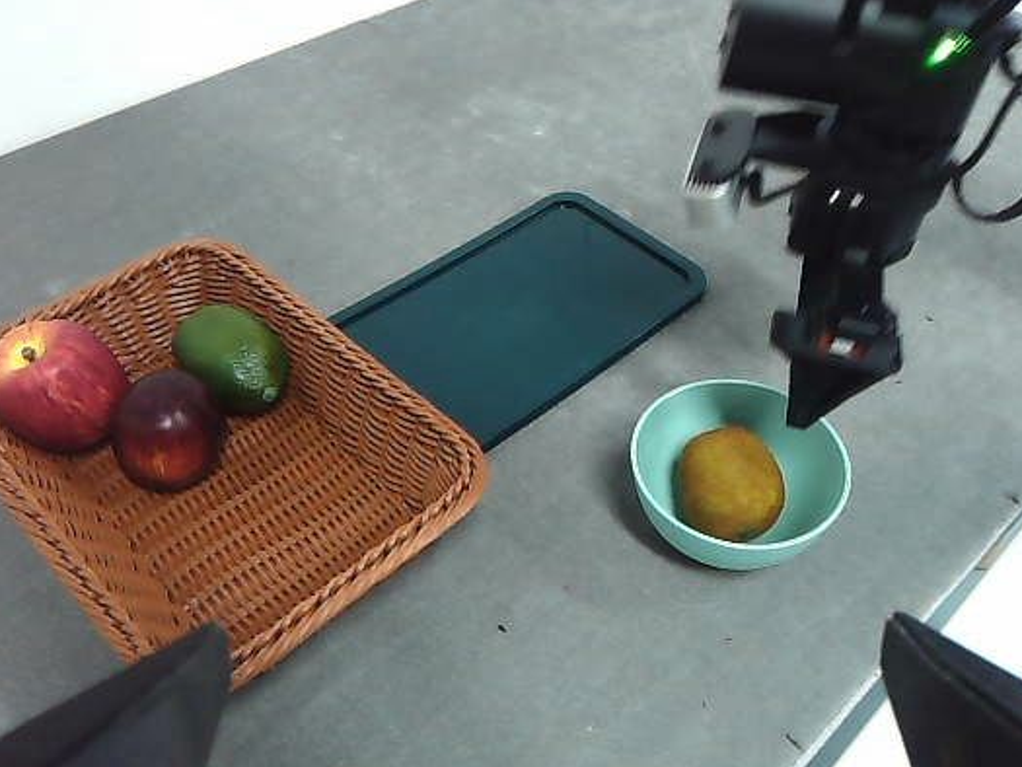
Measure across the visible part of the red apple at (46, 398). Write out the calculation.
Physical size: about 7.3 cm
Opposite edges: (30, 442), (75, 322)
Apparent size = sqrt((75 - 30)^2 + (442 - 322)^2) = 128 px
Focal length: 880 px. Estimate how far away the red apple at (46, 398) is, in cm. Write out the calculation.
Depth = focal length * physical size / apparent size = 880 * 7.3 / 128 = 50.2 cm
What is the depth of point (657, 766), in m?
0.433
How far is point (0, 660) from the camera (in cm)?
46.0
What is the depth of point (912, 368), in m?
0.615
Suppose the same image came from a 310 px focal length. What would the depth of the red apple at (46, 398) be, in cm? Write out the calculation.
Depth = focal length * physical size / apparent size = 310 * 7.3 / 128 = 17.7 cm
